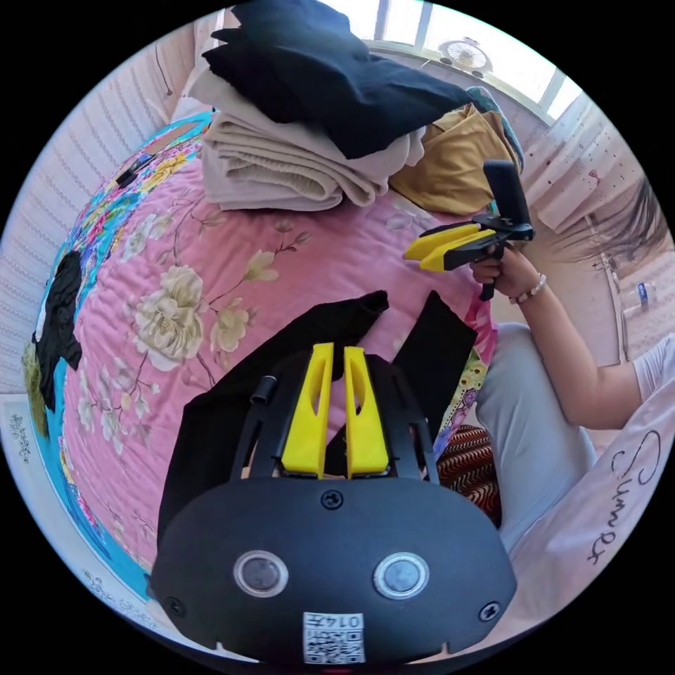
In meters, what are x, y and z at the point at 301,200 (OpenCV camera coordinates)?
(-0.067, -0.258, 0.296)

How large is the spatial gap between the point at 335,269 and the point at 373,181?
0.172 meters

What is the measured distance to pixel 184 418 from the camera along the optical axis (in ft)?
0.926

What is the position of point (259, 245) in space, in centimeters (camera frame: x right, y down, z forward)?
(-15.6, -19.4, 33.9)

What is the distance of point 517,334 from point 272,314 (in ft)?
1.598

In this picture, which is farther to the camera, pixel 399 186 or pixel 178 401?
pixel 399 186

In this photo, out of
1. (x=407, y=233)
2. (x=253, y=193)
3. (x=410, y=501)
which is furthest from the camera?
(x=407, y=233)

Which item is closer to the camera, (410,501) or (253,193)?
(410,501)

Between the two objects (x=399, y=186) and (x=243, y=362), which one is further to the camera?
(x=399, y=186)

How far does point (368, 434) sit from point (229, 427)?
0.981ft

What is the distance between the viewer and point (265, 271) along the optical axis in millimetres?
326

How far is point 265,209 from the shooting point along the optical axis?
35.9 centimetres

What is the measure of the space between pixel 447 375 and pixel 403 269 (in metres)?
0.209

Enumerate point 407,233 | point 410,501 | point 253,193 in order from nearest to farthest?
point 410,501
point 253,193
point 407,233

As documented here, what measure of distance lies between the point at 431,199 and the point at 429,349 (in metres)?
0.368

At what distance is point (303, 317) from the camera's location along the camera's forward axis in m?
0.314

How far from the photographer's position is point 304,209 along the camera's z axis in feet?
1.049

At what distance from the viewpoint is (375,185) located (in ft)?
0.919

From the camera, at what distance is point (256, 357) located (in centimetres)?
30.1

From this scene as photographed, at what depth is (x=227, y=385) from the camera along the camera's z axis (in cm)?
29.3

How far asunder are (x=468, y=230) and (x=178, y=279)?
1.758 feet

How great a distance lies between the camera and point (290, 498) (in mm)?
46

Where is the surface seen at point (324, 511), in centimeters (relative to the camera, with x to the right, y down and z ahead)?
(-0.4, 4.6, 4.3)
